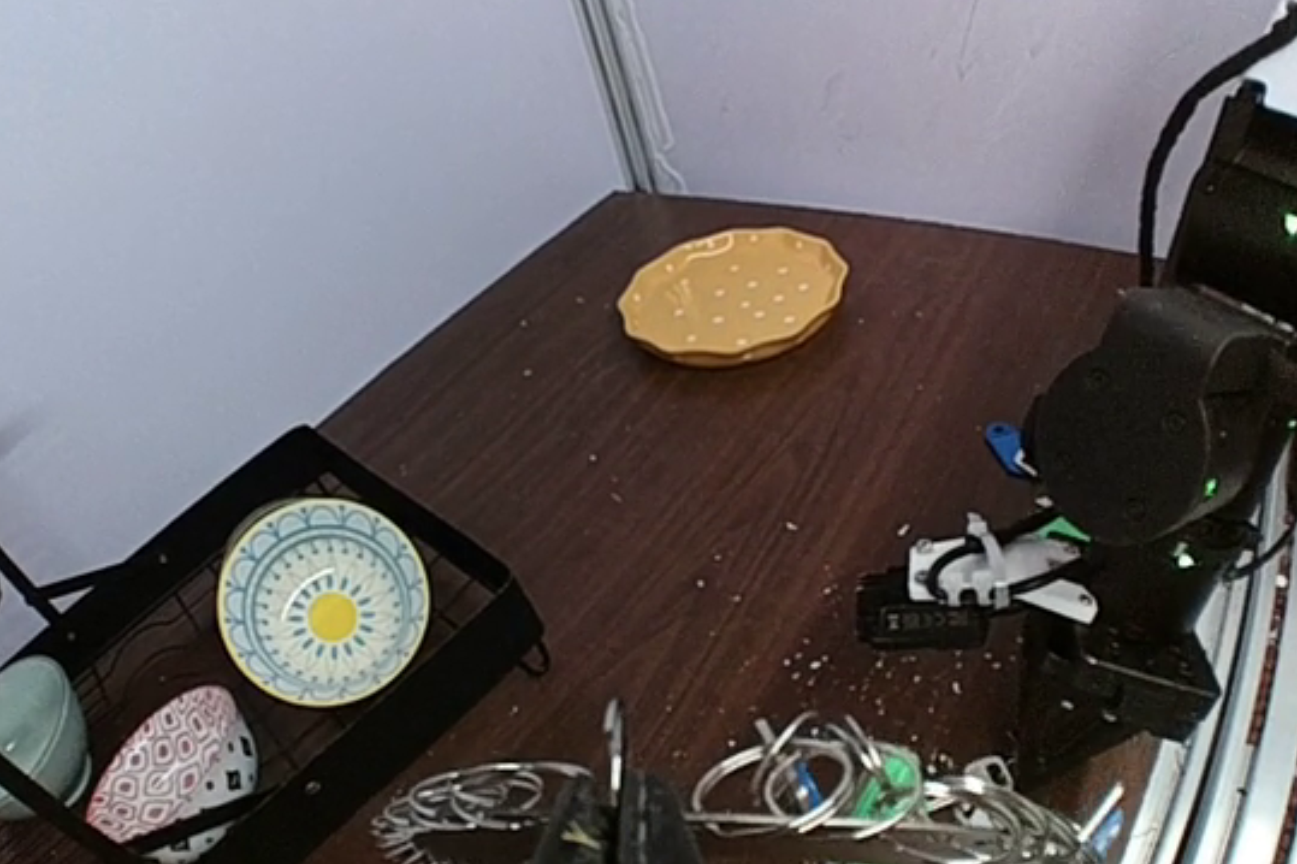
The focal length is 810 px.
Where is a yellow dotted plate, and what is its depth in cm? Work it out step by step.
Position in the image: (727, 297)
Endpoints: (623, 325), (845, 269)
Size in pixels = √((845 - 623)² + (325 - 269)²) = 229 px
Actual size ≈ 19.3 cm
Distance = focal length · actual size / size in pixels = 810 · 19.3 / 229 = 68.3 cm
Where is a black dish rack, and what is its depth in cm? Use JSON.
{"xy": [140, 610], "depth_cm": 52.5}
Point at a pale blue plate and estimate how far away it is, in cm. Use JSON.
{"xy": [323, 583], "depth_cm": 46.9}
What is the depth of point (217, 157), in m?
0.610
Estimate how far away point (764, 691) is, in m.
0.395
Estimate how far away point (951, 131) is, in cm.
70.8
